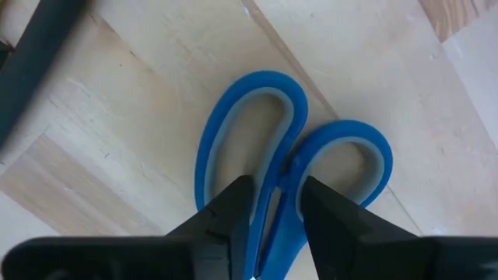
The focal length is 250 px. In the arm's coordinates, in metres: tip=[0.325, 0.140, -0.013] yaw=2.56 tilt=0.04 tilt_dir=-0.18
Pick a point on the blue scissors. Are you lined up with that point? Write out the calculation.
Blue scissors: at (272, 82)
Spot straight below the gripper: (273, 184)
Gap right in the picture ≈ -0.002 m
Gap up in the picture ≈ 0.044 m
Picture right, in the arm's axes = (cos(yaw), sin(yaw)) = (cos(2.56), sin(2.56)) = (-0.836, 0.549)
Picture up, in the arm's axes = (-sin(yaw), cos(yaw)) = (-0.549, -0.836)
Move = gap right * picture right + gap up * picture up = -0.002 * (-0.836, 0.549) + 0.044 * (-0.549, -0.836) = (-0.022, -0.038) m
Target = tip + move = (0.325, 0.140) + (-0.022, -0.038) = (0.303, 0.102) m
Length of the move = sqrt((-0.022)^2 + (-0.038)^2) = 0.044 m
Lined up (within 0.02 m)? 0.044 >= 0.02, so no
